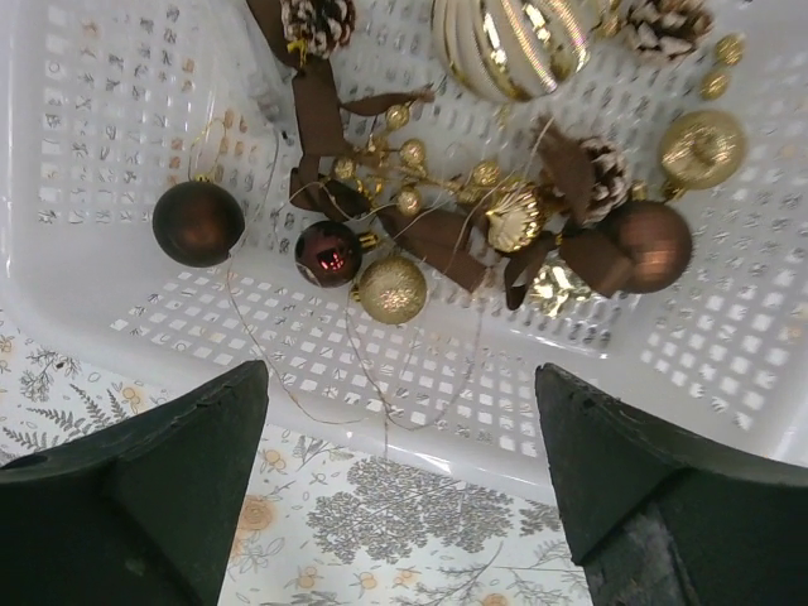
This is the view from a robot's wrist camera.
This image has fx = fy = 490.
Measured from the gripper's fingertips, the closer of the white basket located at (705, 354) and the brown ball located at (647, 230) is the brown ball.
With the pinecone located at (665, 30) and the gold ball located at (394, 283) compared, the object at the greater distance from the fingertips is the pinecone.
